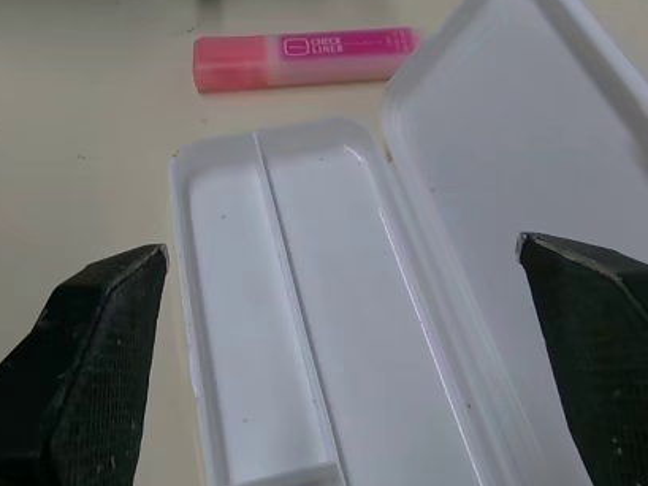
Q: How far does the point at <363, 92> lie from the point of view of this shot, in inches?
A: 11.5 in
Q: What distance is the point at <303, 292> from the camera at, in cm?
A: 23.8 cm
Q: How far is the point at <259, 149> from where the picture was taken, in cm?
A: 26.2 cm
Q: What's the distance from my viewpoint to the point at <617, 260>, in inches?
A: 3.4 in
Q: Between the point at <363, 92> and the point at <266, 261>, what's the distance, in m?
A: 0.101 m
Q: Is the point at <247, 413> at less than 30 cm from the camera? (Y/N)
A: Y
